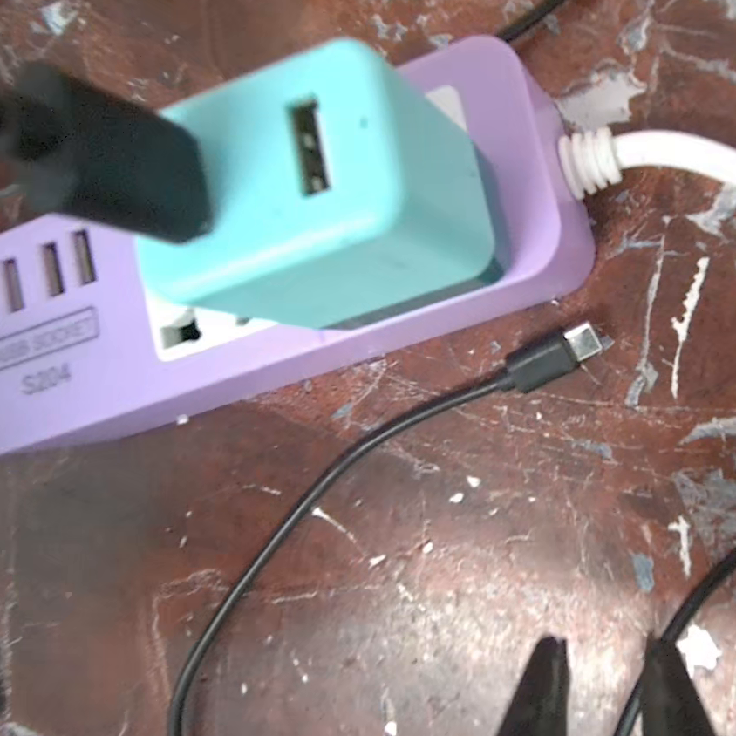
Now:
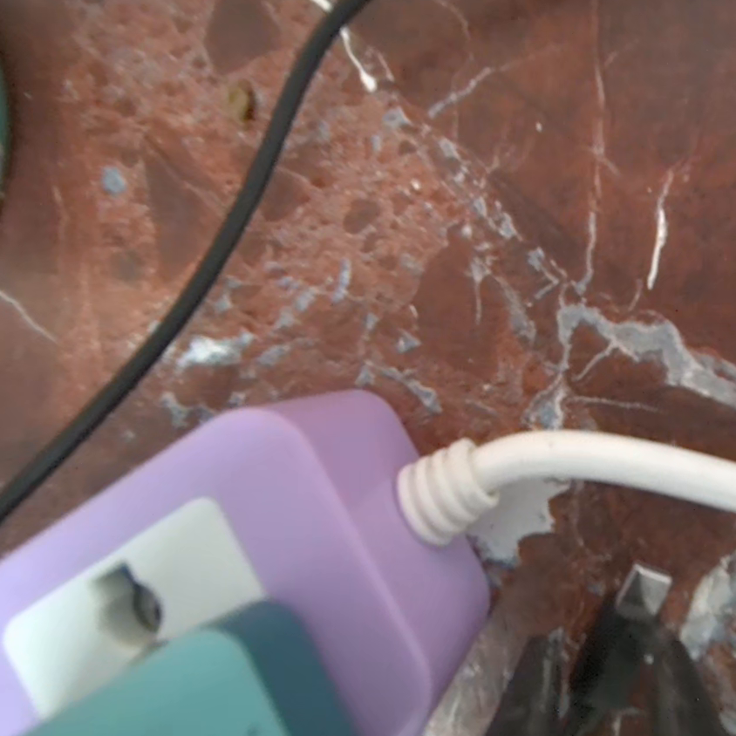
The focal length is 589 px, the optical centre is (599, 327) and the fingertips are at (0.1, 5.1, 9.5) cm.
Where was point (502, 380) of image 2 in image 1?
[605, 11]
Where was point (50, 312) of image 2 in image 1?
out of view
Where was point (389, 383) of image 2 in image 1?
[524, 11]
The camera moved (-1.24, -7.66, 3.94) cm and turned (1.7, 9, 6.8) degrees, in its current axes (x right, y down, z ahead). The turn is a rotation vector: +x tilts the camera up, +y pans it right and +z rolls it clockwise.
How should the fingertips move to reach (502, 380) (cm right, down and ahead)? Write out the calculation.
In image 1: (605, 11)
Lens distortion: small, but non-square pixels can throw off triangulation
Depth ≈ 10.8 cm
Right of the camera = (x - centre x) * depth / focal length = (502 - 599) * 10.8 / 589 = -1.8 cm
Down from the camera = (y - centre y) * depth / focal length = (380 - 327) * 10.8 / 589 = 1.0 cm
Offset = (right, down, depth) - fingertips = (-1.8, 1.0, 10.8) - (0.1, 5.1, 9.5) = (-1.9, -4.1, 1.3) cm
Between the fingers? no
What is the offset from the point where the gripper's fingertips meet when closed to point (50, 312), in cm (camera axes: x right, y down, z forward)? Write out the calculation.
In image 1: out of view, so can't triangulate
Depth ≈ 11.2 cm
Right of the camera = (x - centre x) * depth / focal length = (50 - 599) * 11.2 / 589 = -10.4 cm
Down from the camera = (y - centre y) * depth / focal length = (312 - 327) * 11.2 / 589 = -0.3 cm
Offset = (right, down, depth) - fingertips = (-10.4, -0.3, 11.2) - (0.1, 5.1, 9.5) = (-10.5, -5.4, 1.7) cm
Between the fingers? no
